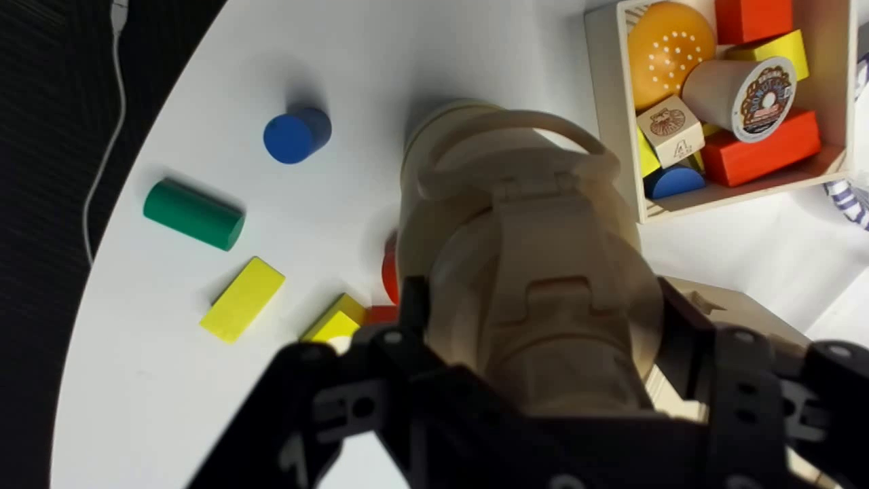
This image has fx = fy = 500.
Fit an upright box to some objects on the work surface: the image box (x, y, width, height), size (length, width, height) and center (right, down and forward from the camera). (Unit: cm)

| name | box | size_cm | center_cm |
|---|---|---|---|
| green cylinder block | [143, 179, 101, 72] | [6.7, 2.9, 2.3] | [-17.5, -2.4, 37.1] |

